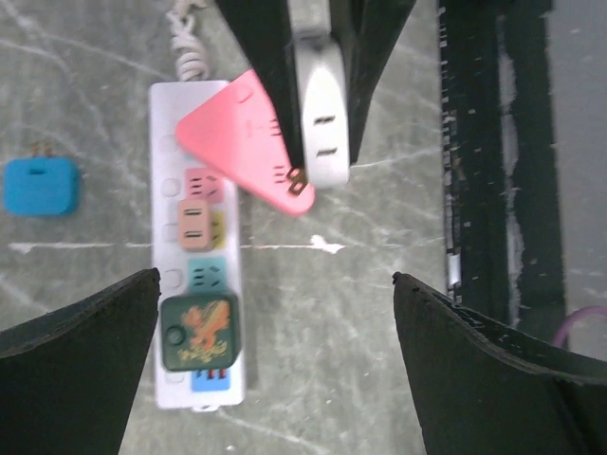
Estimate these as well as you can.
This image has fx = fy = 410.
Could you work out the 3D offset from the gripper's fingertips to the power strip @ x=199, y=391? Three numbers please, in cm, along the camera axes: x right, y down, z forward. (-7.5, 12.5, 21.1)
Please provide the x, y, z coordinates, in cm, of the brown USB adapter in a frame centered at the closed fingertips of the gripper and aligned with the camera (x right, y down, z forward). (-7.3, -3.5, 18.2)
